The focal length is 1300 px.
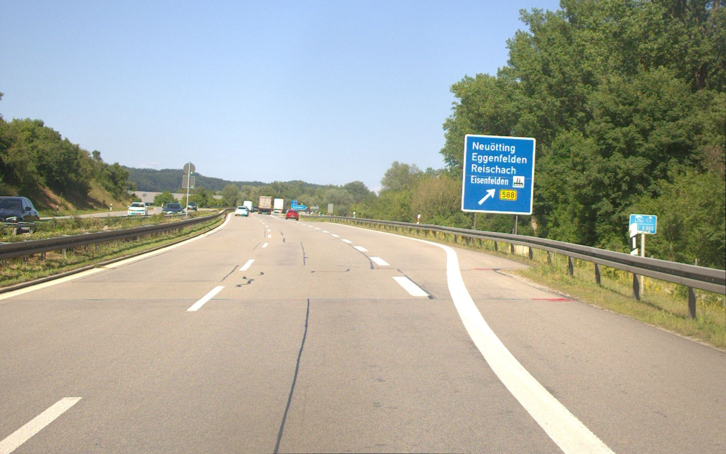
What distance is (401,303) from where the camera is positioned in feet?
66.6

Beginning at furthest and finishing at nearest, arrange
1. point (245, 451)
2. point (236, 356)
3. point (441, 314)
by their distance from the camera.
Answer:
point (441, 314), point (236, 356), point (245, 451)

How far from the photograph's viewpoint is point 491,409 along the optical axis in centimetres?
997

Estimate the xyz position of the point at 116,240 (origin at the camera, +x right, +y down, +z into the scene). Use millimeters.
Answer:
(-7909, 579, 42022)

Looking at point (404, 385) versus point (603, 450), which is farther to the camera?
point (404, 385)

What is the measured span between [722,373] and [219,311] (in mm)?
8947

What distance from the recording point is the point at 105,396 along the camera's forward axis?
10.5 meters

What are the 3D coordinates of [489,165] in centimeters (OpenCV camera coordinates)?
(632, -279, 6377)

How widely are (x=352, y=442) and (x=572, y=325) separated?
8956 mm

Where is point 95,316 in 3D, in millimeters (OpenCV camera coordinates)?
(-3754, 1326, 18376)

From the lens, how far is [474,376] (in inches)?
463

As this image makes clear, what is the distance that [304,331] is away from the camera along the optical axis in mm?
16160

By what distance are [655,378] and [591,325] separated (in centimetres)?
530

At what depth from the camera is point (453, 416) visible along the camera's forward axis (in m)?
9.52

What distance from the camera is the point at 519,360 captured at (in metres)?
13.0

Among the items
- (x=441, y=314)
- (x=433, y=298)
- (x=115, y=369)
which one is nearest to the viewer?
(x=115, y=369)

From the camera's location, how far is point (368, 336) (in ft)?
50.6

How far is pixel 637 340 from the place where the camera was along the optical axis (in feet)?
49.0

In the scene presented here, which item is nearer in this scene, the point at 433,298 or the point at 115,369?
the point at 115,369

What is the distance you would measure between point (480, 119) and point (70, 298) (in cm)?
4374

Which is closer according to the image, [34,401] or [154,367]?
[34,401]

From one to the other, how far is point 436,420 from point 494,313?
9.53 m

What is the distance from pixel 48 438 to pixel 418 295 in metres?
14.0
